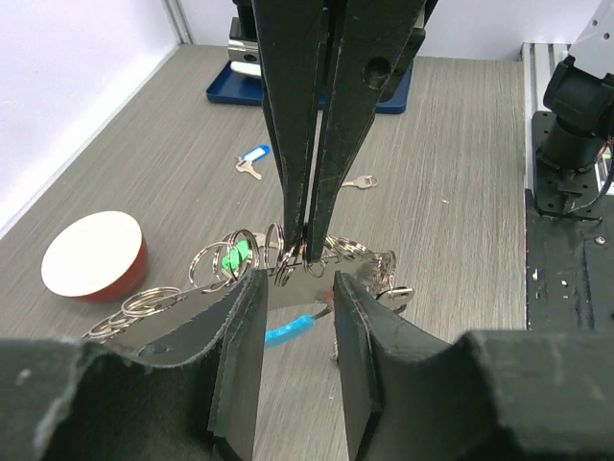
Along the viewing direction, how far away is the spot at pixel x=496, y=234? From where the picture was taken, the spot at pixel x=496, y=234 is about 45.1 centimeters away.
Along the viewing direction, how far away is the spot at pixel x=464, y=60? From where the picture was taken, the spot at pixel x=464, y=60 is about 68.0 centimeters away.
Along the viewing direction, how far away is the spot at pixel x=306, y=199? From where the picture was taken, the spot at pixel x=306, y=199 is about 14.6 centimeters away.
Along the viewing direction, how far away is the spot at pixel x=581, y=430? From where the picture was taken, the spot at pixel x=581, y=430 is about 3.0 centimeters away.
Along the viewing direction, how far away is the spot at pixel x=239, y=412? From where the picture was taken, the spot at pixel x=239, y=412 is about 8.5 centimeters away.
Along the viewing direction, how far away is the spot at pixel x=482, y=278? From where the picture was taken, the spot at pixel x=482, y=278 is about 42.0 centimeters away.
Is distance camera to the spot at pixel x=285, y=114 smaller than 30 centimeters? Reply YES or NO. YES
